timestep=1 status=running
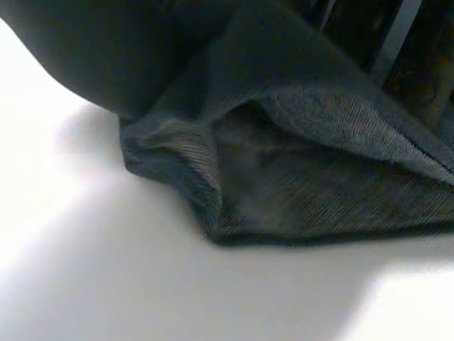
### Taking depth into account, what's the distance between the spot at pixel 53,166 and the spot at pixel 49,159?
0.2 in

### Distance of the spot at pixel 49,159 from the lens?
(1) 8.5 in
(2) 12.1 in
(2)

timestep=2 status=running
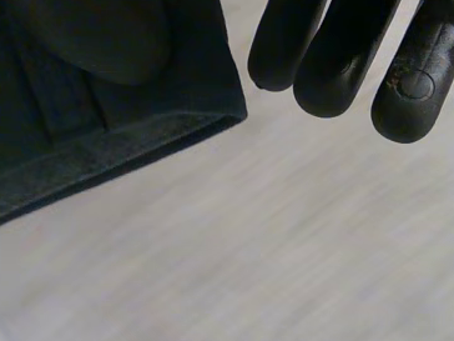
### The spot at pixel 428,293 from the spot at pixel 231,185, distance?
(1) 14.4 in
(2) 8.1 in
(2)

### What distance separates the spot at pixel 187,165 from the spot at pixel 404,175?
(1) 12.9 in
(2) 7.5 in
(2)

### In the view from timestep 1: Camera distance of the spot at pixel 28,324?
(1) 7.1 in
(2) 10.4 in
(2)

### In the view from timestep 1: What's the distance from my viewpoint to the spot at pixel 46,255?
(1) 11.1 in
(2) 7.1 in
(1)

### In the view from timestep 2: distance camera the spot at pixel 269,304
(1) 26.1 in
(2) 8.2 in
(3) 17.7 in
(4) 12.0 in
(3)

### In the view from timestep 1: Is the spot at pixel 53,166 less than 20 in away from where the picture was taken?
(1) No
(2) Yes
(2)

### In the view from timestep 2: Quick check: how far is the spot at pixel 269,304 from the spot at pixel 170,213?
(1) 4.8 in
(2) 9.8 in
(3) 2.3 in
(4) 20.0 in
(1)

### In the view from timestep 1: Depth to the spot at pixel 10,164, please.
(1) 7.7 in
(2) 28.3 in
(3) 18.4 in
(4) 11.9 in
(4)

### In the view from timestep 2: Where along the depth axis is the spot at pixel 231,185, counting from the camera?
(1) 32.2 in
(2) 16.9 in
(2)

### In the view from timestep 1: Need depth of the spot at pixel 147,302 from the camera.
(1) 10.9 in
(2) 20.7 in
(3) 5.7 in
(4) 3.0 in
(1)

